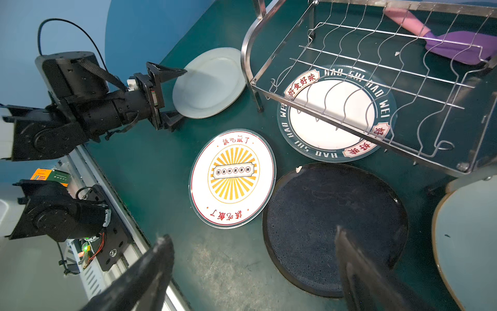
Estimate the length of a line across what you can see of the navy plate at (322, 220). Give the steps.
Real span ≈ 19.9 cm
Edge pixels: (272, 260), (392, 189)
Span in pixels = √((392 - 272)² + (260 - 189)²) = 139 px
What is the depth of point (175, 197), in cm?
37.2
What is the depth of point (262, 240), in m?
0.288
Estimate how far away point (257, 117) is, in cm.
39.3
